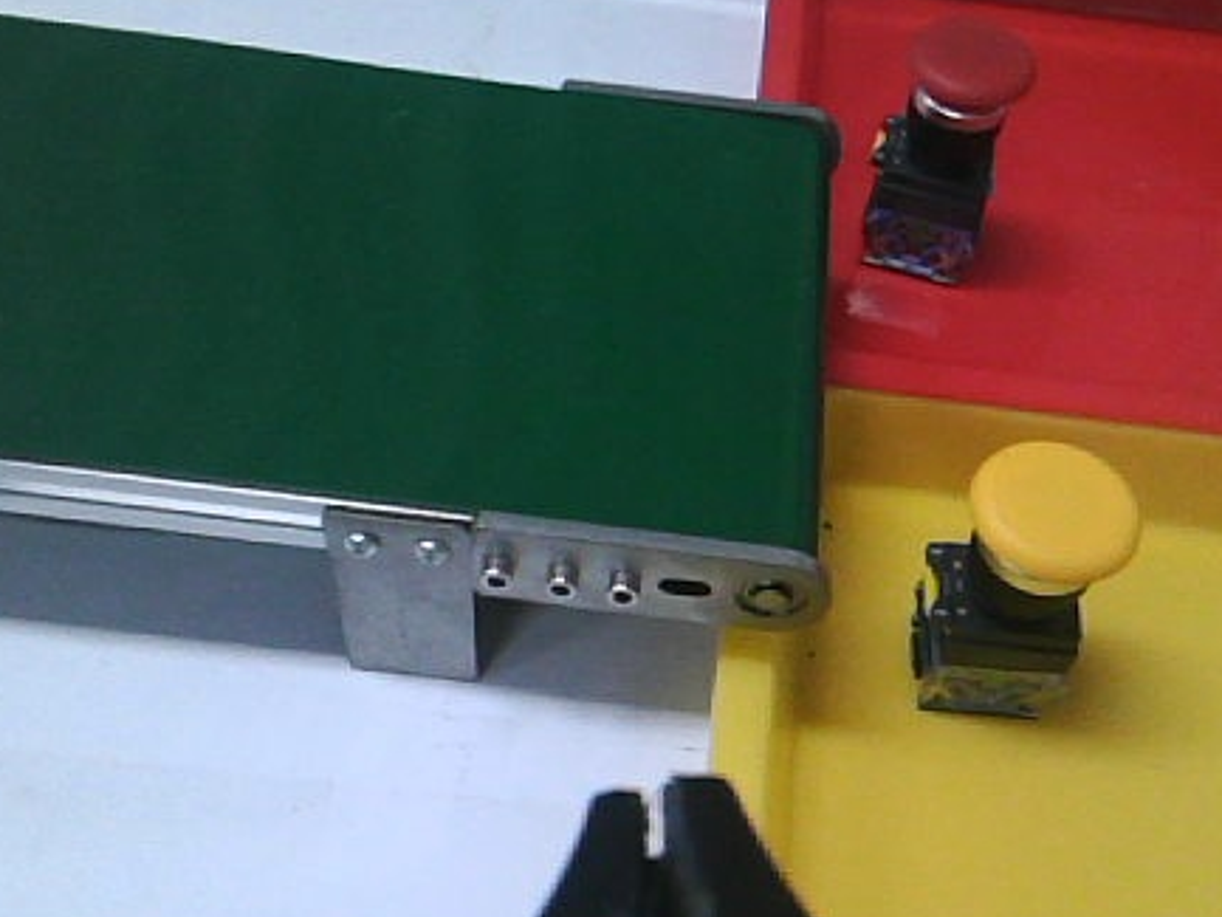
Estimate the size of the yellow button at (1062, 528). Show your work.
Physical size ≈ 3.6 cm
Edges: (1020, 444), (1090, 583)
Size in the image = sqrt((1090 - 1020)^2 + (583 - 444)^2) = 156 px
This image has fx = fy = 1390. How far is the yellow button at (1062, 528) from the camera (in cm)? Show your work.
Distance from the camera = focal length * physical size / size in the image = 1390 * 3.6 / 156 = 32.1 cm
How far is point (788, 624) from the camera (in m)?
0.321
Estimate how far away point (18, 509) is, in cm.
31.4
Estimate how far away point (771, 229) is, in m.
0.367
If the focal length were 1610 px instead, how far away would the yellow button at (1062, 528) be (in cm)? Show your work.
Distance from the camera = focal length * physical size / size in the image = 1610 * 3.6 / 156 = 37.2 cm
